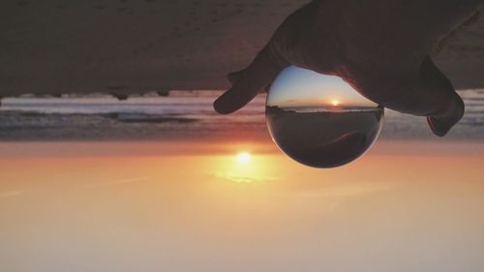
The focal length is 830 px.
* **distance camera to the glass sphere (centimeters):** 55
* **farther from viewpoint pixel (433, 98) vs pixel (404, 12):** pixel (433, 98)
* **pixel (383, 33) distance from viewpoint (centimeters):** 42
